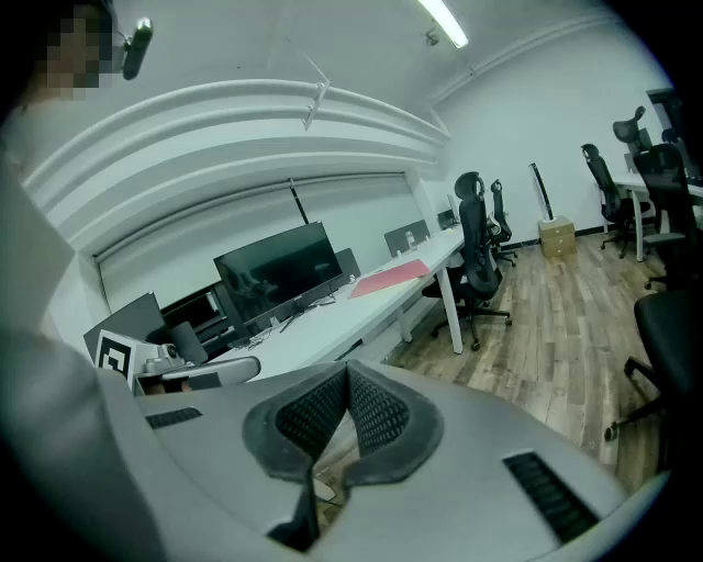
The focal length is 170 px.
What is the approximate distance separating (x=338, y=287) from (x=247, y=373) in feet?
3.35

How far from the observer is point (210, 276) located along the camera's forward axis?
0.97 metres

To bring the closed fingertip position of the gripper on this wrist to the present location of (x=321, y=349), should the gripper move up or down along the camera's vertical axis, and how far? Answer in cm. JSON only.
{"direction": "down", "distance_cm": 16.3}

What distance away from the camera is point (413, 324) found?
1.66 m

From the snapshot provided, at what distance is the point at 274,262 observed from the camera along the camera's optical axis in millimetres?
813

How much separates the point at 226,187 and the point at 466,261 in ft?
5.82

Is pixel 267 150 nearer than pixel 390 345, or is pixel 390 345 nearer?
pixel 267 150

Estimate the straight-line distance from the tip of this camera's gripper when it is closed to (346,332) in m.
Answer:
0.43

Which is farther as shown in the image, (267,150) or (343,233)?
(343,233)

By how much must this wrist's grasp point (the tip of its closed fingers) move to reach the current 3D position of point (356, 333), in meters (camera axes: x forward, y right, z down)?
(0.429, 0.029, 0.131)

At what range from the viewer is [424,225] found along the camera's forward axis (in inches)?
73.18

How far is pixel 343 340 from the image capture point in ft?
1.66

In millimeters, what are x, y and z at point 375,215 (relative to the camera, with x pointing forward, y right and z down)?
(1817, 289, -711)

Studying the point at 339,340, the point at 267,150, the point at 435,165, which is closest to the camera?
the point at 339,340

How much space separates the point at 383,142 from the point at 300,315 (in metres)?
2.07

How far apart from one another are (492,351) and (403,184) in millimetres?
2315

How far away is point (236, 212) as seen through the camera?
3.612 ft

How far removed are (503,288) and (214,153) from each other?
2906 millimetres

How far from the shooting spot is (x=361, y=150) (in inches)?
62.96

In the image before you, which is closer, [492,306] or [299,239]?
[299,239]

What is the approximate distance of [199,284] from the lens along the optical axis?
92.2 centimetres

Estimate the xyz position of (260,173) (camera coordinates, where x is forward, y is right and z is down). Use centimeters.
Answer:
(105.9, -67.9, -79.5)

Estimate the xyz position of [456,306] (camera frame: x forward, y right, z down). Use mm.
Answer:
(1450, 1043, 284)

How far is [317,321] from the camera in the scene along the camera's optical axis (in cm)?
72.6

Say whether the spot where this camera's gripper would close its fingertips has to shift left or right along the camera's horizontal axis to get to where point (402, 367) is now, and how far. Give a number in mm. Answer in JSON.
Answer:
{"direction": "right", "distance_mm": 427}

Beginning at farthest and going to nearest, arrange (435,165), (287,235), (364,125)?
(435,165) > (364,125) > (287,235)

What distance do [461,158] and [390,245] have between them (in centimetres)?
240.8
